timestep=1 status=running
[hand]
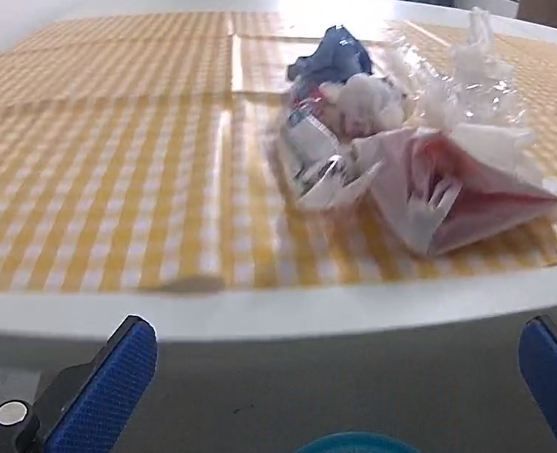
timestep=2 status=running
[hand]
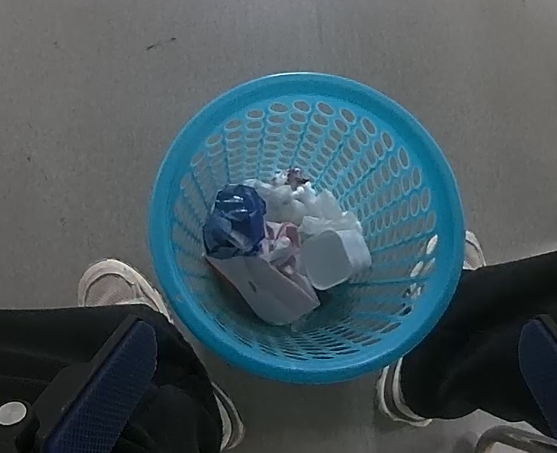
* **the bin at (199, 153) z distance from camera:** 0.384 m
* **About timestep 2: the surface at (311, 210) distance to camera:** 0.525 m
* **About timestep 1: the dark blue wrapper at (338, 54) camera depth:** 0.397 m
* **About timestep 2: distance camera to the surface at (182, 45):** 0.635 m
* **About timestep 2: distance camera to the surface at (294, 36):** 0.663 m
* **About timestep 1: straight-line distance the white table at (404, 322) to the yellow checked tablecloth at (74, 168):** 0.248 m
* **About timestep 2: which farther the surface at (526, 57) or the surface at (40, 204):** The surface at (526, 57)
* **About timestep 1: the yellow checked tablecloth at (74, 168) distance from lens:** 0.305 m
